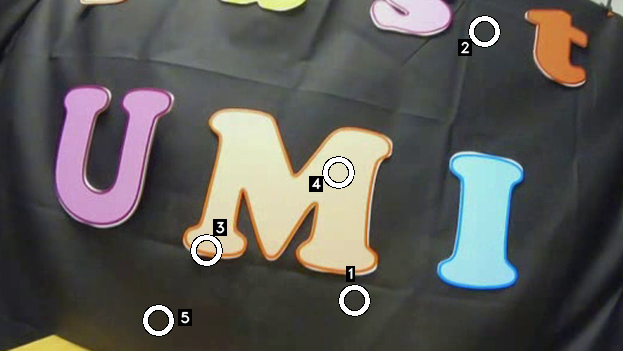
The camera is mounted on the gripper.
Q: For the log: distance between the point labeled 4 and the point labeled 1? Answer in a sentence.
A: Going straight from the point labeled 4 to the point labeled 1 covers 10.3 inches.
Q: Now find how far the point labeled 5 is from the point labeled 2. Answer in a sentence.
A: The distance separating the point labeled 2 and the point labeled 5 is roughly 39.3 inches.
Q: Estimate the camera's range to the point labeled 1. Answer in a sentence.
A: The range from the camera to the point labeled 1 is 25.1 inches.
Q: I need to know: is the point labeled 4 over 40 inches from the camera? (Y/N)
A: N.
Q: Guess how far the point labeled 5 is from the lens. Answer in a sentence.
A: The point labeled 5 appears at a camera distance of 25.3 inches.
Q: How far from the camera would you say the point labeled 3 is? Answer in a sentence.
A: In this image, the depth of the point labeled 3 is roughly 25.7 inches.
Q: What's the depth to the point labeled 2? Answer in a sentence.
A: In camera coordinates, the point labeled 2 has a depth of 30.7 inches.
